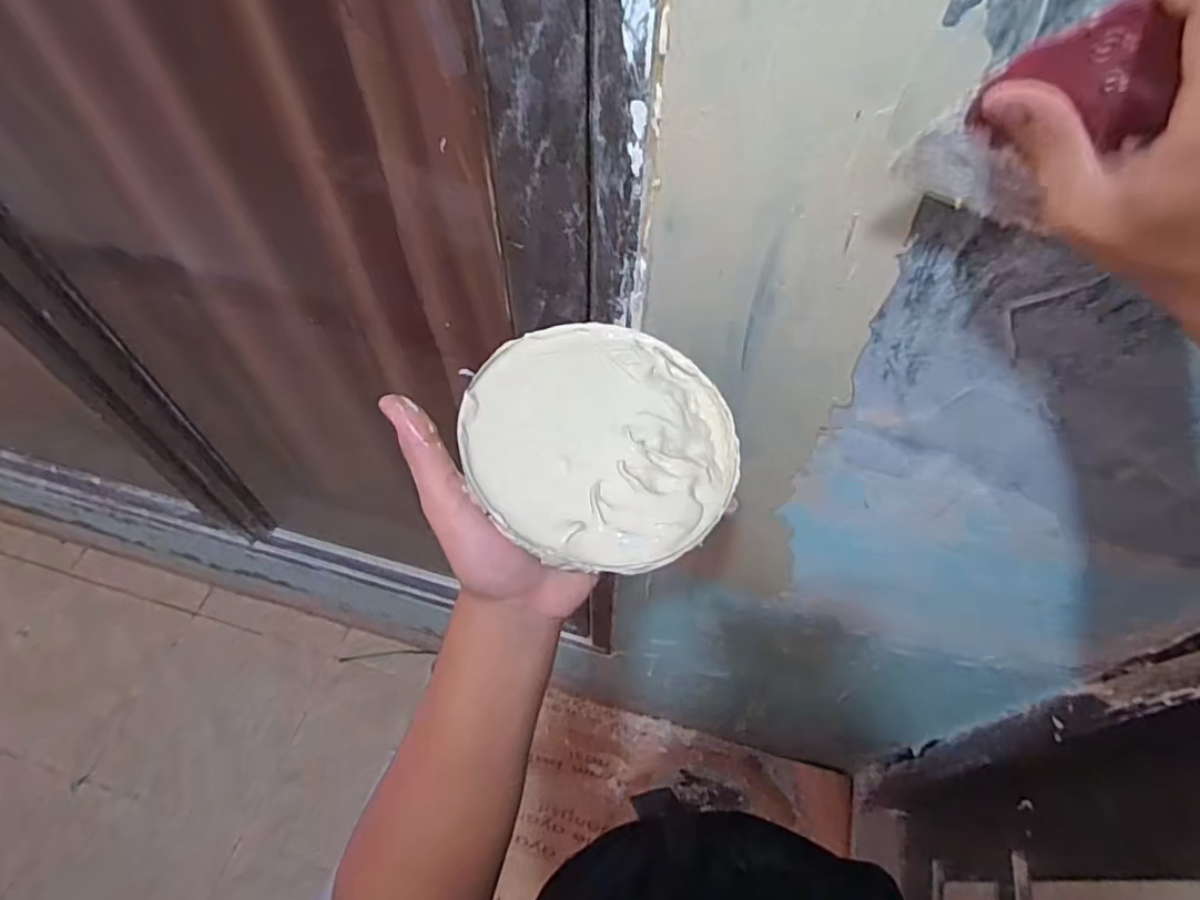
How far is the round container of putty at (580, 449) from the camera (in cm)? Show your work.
Edge pixels: (457, 449), (738, 449)
True span ≈ 15.5 cm
Apparent span = 738 − 457 = 281 px
Focal length ≈ 620 px
Distance = focal length × true span ÷ apparent span = 620 × 15.5 ÷ 281 = 34.2 cm
